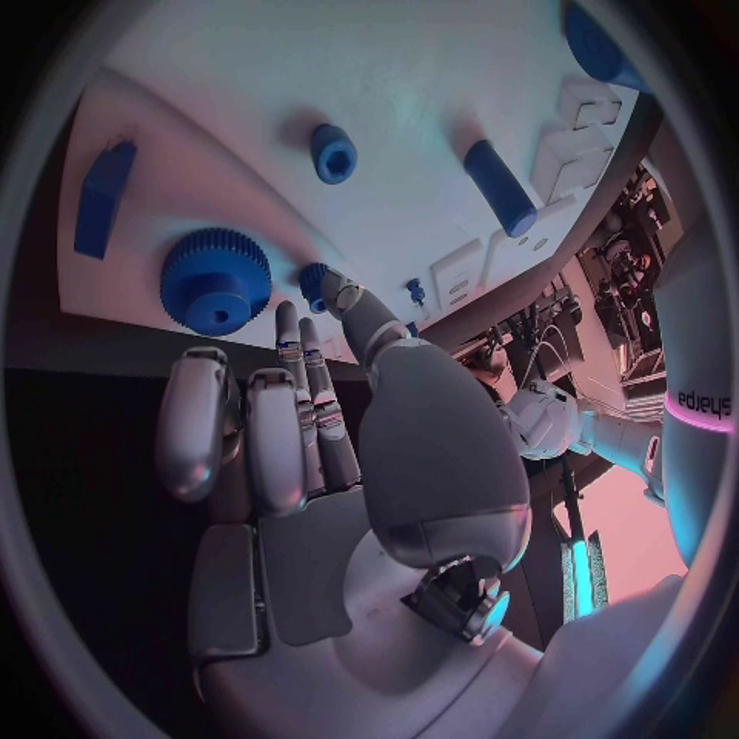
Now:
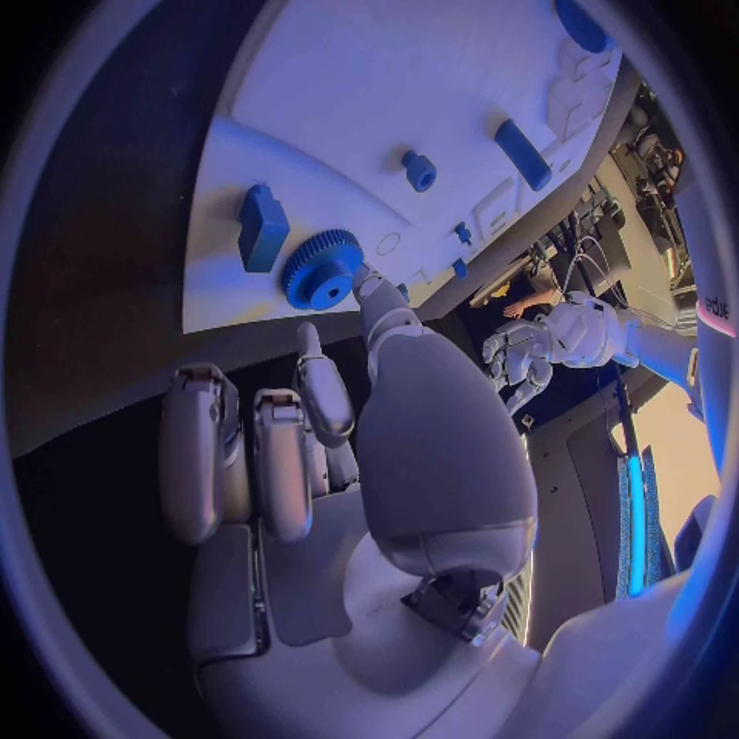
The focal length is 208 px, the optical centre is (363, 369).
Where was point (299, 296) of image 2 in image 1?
[175, 307]
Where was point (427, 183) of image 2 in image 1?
[341, 172]
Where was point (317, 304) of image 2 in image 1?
[196, 325]
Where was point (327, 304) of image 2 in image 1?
[211, 328]
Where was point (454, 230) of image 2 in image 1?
[407, 285]
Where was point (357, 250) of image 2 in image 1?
[253, 266]
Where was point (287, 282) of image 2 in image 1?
[160, 285]
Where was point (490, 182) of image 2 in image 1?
[455, 235]
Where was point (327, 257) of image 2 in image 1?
[208, 265]
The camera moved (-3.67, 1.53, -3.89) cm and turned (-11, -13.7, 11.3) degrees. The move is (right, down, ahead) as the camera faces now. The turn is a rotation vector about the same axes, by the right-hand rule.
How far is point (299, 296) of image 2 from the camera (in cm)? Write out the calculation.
Match in image 1: (175, 307)
Lens distortion: too large to triangulate
Depth: about 13.5 cm
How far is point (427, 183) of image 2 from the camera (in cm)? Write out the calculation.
Match in image 1: (341, 172)
Lens distortion: too large to triangulate
Depth: about 8.3 cm
